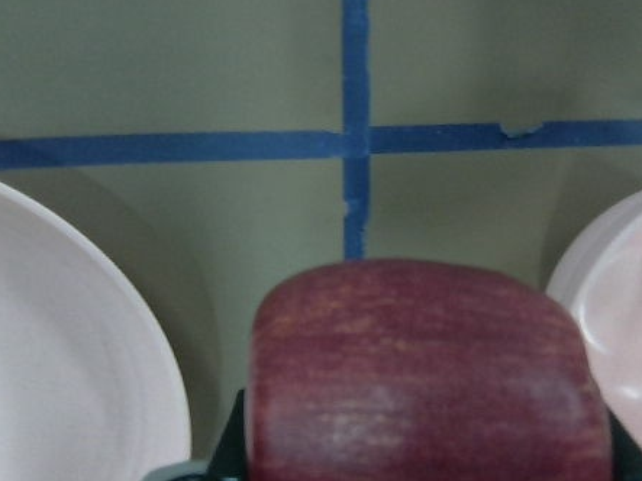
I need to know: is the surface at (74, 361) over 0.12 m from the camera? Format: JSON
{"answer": true}

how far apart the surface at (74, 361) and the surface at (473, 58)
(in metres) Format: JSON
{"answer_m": 0.176}

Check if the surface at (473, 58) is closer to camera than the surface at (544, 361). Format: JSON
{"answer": false}

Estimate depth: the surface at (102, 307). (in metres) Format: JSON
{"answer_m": 0.228}

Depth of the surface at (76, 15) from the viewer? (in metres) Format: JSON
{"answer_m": 0.222}

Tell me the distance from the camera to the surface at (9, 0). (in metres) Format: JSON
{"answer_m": 0.219}

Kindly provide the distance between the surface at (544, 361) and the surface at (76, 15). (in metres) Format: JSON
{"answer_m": 0.182}

